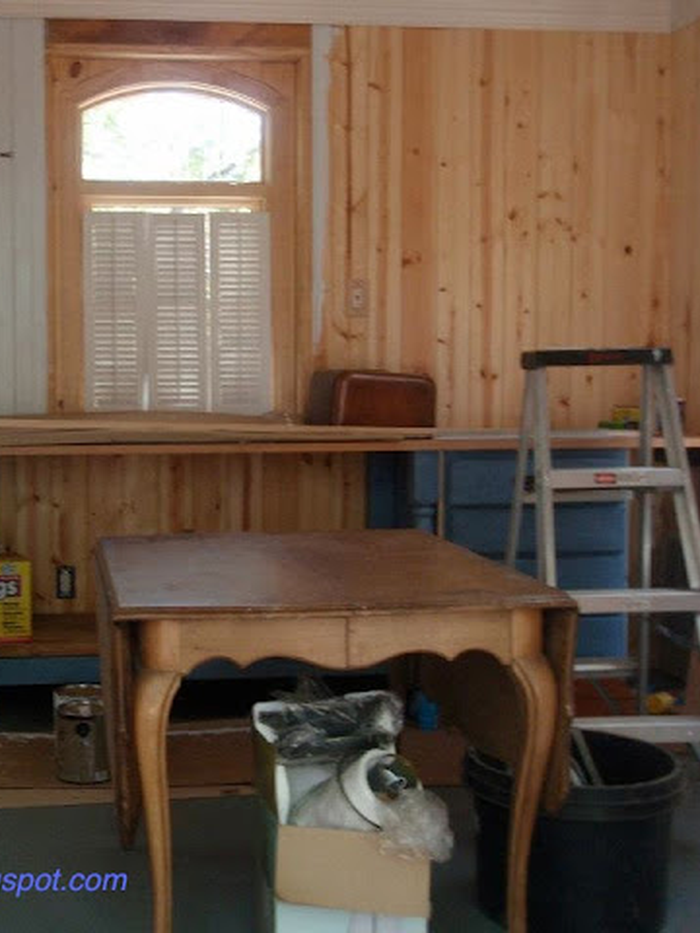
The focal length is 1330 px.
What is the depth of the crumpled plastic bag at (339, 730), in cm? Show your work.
Edges: (258, 734), (405, 718)
Real size ≈ 32.1 cm
Size in pixels = sqrt((405 - 258)^2 + (734 - 718)^2) = 148 px
Depth = focal length * real size / size in pixels = 1330 * 32.1 / 148 = 288.5 cm
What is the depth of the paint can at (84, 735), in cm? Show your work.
Edges: (75, 684), (84, 785)
Real size ≈ 32.3 cm
Size in pixels = sqrt((84 - 75)^2 + (785 - 684)^2) = 101 px
Depth = focal length * real size / size in pixels = 1330 * 32.3 / 101 = 425.3 cm
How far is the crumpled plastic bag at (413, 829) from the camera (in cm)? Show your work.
Edges: (420, 786), (420, 856)
Real size ≈ 14.3 cm
Size in pixels = 856 - 786 = 70 px
Depth = focal length * real size / size in pixels = 1330 * 14.3 / 70 = 271.7 cm
